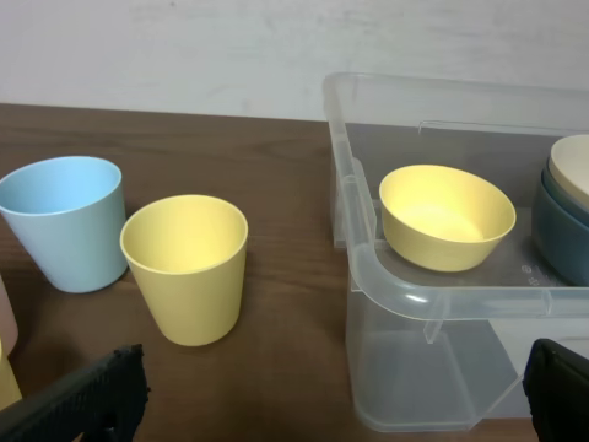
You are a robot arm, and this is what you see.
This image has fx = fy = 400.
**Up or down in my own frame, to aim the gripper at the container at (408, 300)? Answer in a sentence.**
It's down.

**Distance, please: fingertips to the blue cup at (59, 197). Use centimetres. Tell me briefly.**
Estimated at 30.4 centimetres.

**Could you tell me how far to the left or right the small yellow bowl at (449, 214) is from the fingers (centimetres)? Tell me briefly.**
Probably 12.3 centimetres to the right.

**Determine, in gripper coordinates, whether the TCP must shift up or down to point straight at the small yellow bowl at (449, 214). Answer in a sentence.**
Move down.

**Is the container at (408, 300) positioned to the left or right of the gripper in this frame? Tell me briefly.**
Right for the container at (408, 300).

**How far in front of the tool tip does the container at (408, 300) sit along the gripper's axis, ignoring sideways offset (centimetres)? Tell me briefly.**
Estimated 5.6 centimetres.

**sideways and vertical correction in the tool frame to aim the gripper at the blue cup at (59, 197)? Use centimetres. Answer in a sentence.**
Shift 21.0 centimetres to the left and 4.7 centimetres down.

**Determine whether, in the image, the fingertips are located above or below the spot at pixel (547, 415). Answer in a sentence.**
The fingertips appear above the spot at pixel (547, 415) in the image.

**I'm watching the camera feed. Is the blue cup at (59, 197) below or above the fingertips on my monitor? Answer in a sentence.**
The blue cup at (59, 197) appears above the fingertips in the 2D image.

